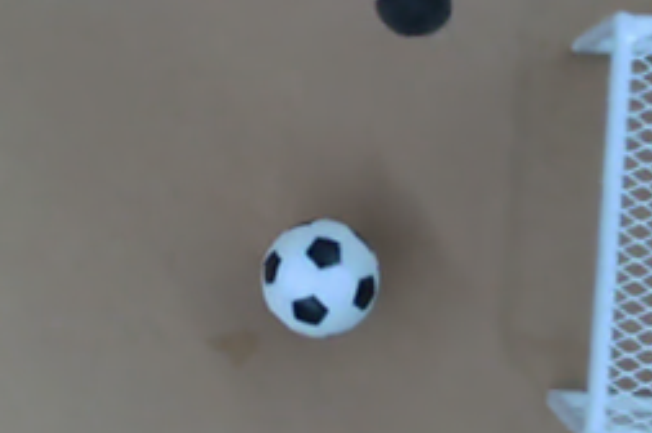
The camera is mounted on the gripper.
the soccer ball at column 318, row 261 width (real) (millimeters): 33
